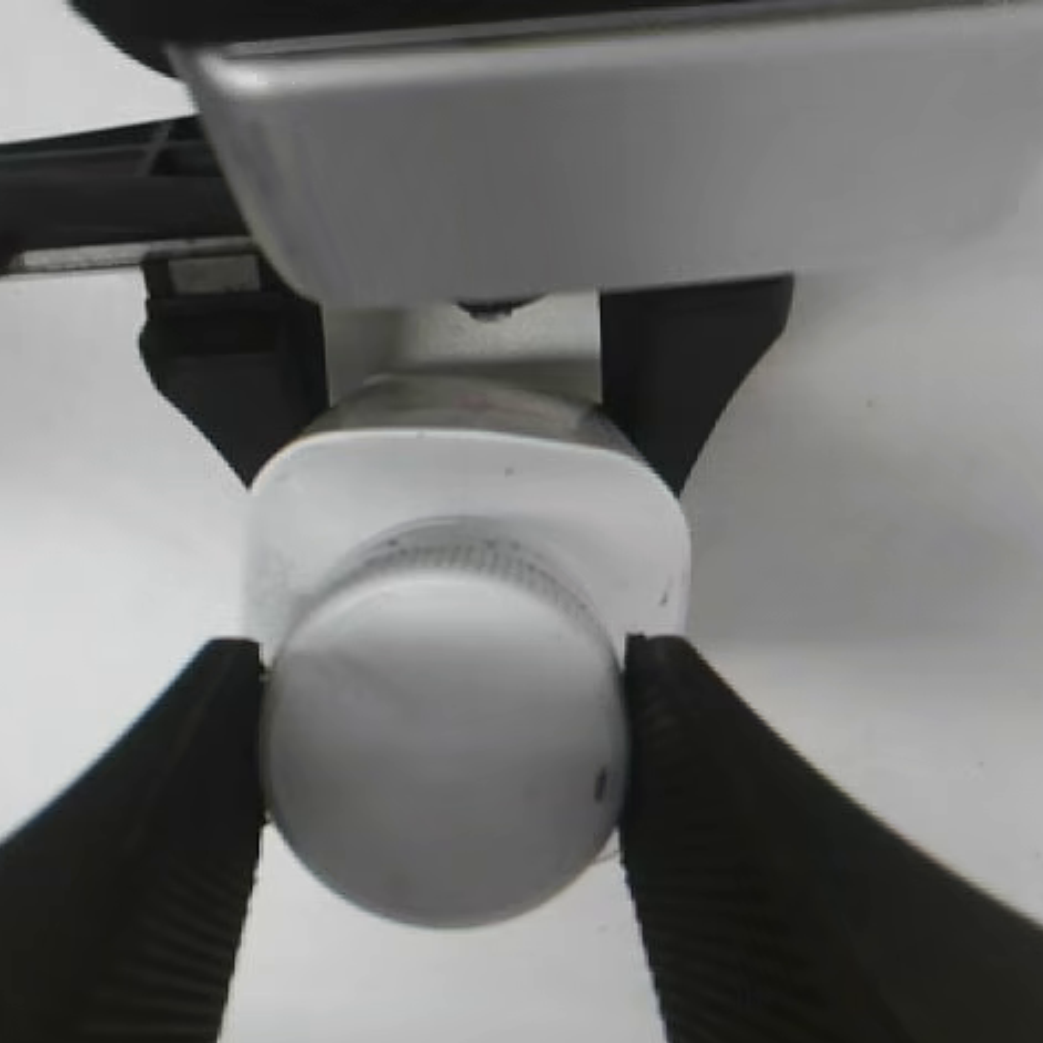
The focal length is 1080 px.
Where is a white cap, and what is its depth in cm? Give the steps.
Pixel: (443, 758)
Edge pixels: (264, 729), (623, 729)
Size in pixels = 623 - 264 = 359 px
True size: about 3.6 cm
Distance from the camera = focal length * true size / size in pixels = 1080 * 3.6 / 359 = 10.8 cm
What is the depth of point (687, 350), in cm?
16.7
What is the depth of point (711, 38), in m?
0.079
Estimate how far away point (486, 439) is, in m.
0.135
